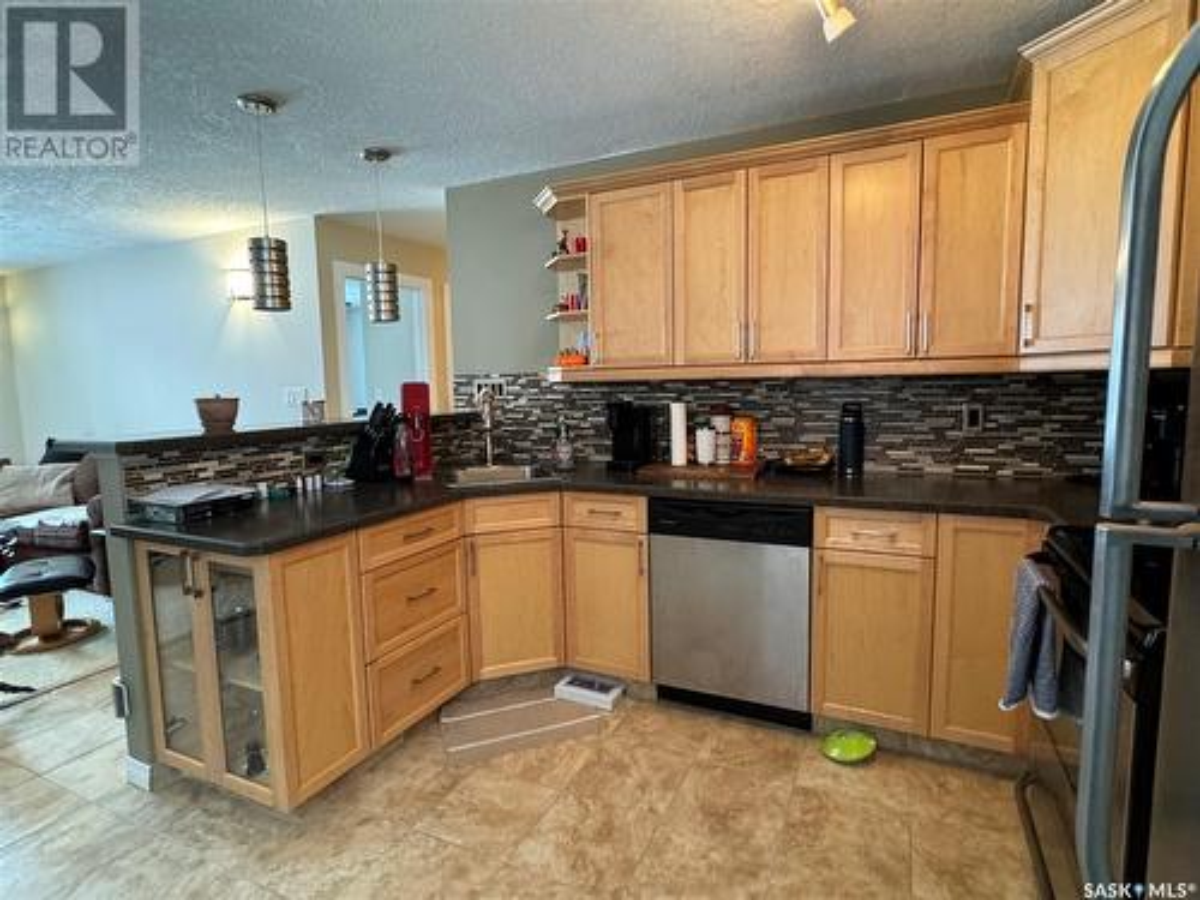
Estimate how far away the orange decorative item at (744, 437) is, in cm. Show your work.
Opposite edges: (743, 415), (746, 466)
Real span ≈ 22.6 cm
Span in pixels = √((746 − 743)² + (466 − 415)²) = 51 px
Focal length ≈ 620 px
Distance = focal length × real span ÷ span in pixels = 620 × 22.6 ÷ 51 = 274.7 cm
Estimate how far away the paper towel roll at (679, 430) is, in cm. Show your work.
Opposite edges: (678, 401), (679, 466)
Real span ≈ 29.6 cm
Span in pixels = √((679 − 678)² + (466 − 401)²) = 65 px
Distance = focal length × real span ÷ span in pixels = 620 × 29.6 ÷ 65 = 282.3 cm
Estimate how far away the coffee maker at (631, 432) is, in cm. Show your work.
Opposite edges: (626, 400), (632, 471)
Real span ≈ 32.5 cm
Span in pixels = √((632 − 626)² + (471 − 400)²) = 71 px
Distance = focal length × real span ÷ span in pixels = 620 × 32.5 ÷ 71 = 283.8 cm
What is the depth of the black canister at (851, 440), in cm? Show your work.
Opposite edges: (852, 401), (850, 478)
Real span ≈ 31.0 cm
Span in pixels = √((852 − 850)² + (478 − 401)²) = 77 px
Distance = focal length × real span ÷ span in pixels = 620 × 31.0 ÷ 77 = 249.6 cm
